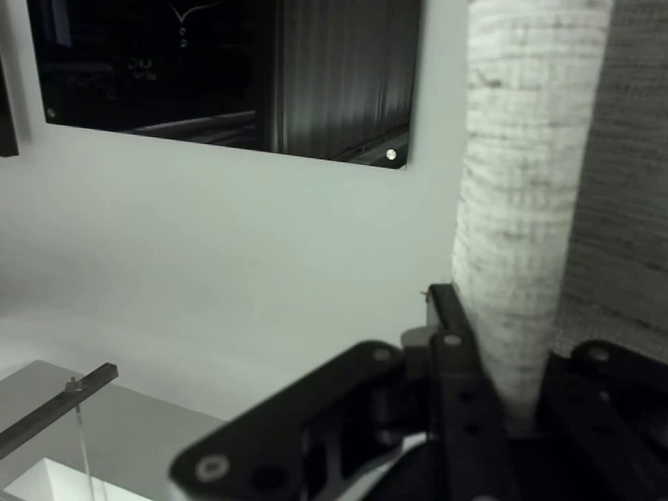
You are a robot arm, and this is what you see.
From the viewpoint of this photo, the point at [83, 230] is 1.93 m away.
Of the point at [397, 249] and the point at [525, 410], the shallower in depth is the point at [525, 410].
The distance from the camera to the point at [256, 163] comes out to 1.53 m.
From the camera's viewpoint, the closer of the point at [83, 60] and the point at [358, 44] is the point at [358, 44].
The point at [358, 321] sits 1.53 m from the camera.
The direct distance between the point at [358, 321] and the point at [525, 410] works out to 1.44 m.
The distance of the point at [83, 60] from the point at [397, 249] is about 1.20 m.
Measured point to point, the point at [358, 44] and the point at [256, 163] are 0.46 m apart.
